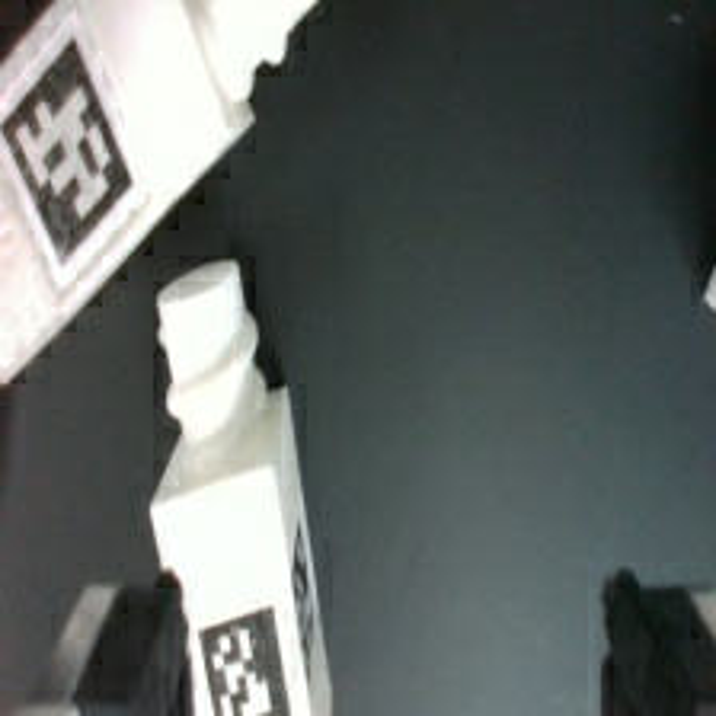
<question>Does the point at (78, 429) sit beyond the 6.4 centimetres mark from the camera?</question>
<answer>yes</answer>
<question>Need to know if the point at (656, 135) is further from the camera than the point at (20, 238).</question>
<answer>yes</answer>
<question>Estimate how far from the lens the point at (27, 39) is. No need to be exact. Answer in a sentence.</question>
<answer>Its depth is about 10 centimetres.</answer>
<question>In this picture, how far from the camera is the point at (279, 375)? No need to be exact. Tell me briefly.</question>
<answer>Maybe 15 centimetres.</answer>
<question>Please tell me the depth of the point at (375, 321) as seen from the camera. No need to be exact. Tell me briefly.</question>
<answer>15 centimetres from the camera.</answer>
